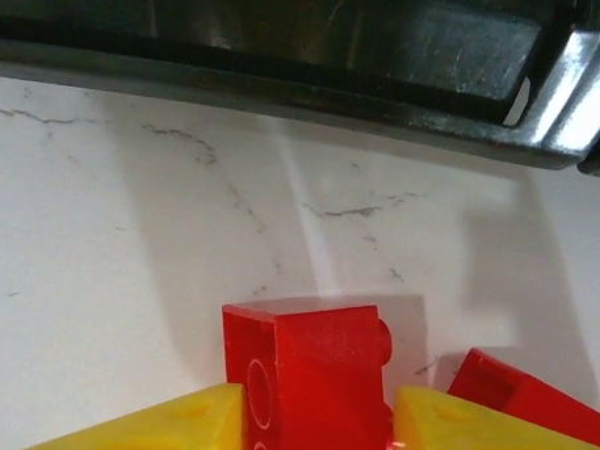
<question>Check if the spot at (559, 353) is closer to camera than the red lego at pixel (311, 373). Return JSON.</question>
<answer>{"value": false}</answer>
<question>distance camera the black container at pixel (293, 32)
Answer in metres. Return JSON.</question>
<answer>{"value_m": 0.08}</answer>
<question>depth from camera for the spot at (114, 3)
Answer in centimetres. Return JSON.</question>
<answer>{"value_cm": 8}</answer>
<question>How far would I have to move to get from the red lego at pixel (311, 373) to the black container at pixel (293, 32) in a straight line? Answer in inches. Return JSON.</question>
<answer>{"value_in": 2}</answer>
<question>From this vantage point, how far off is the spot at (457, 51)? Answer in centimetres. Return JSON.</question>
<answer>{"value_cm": 8}</answer>
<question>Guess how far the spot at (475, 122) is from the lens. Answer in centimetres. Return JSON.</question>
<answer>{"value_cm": 9}</answer>
